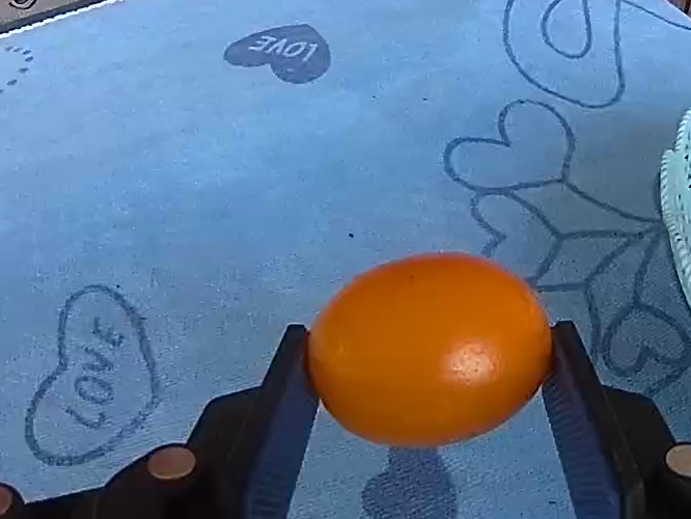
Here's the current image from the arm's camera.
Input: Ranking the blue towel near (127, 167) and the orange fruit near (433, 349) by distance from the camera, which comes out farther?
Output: The blue towel.
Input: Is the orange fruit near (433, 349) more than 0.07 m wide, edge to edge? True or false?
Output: False.
